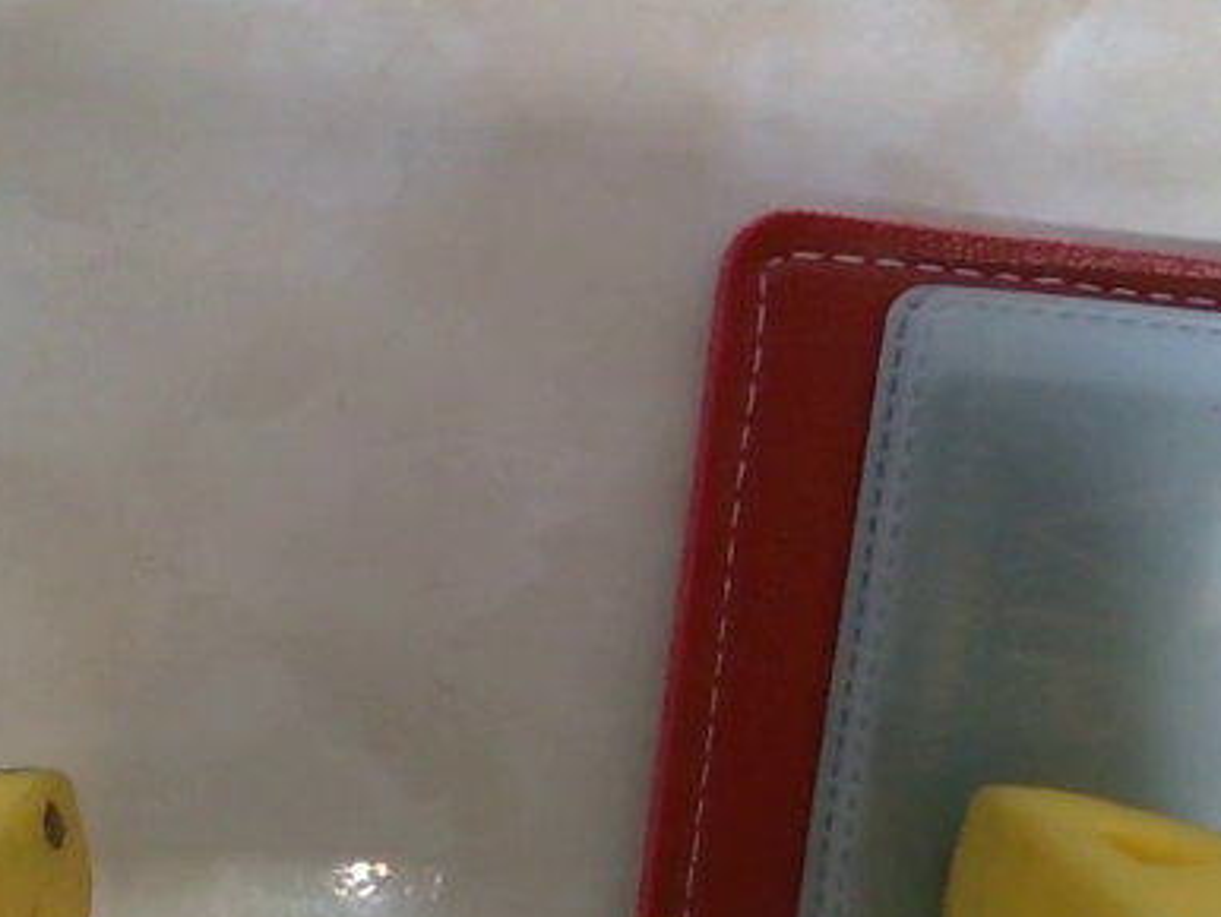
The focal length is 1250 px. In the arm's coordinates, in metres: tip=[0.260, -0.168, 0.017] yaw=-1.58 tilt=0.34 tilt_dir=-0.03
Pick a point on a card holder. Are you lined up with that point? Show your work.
Card holder: pixel (741, 665)
Where the gripper would land: (523, 795)
Gap right in the image ~ 0.017 m
Gap up in the image ~ 0.012 m
Image right, in the arm's axes = (cos(yaw), sin(yaw)) = (cos(-1.58), sin(-1.58)) = (-0.009, -1.000)
Image up, in the arm's axes = (-sin(yaw), cos(yaw)) = (1.000, -0.009)
Move = gap right * image right + gap up * image up = 0.017 * (-0.009, -1.000) + 0.012 * (1.000, -0.009) = (0.012, -0.017) m
New position = tip + move = (0.260, -0.168) + (0.012, -0.017) = (0.272, -0.185) m
Distance to move = sqrt(0.012**2 + (-0.017)**2) = 0.021 m
Lined up (within 0.02 m)? 0.021 >= 0.02, so no
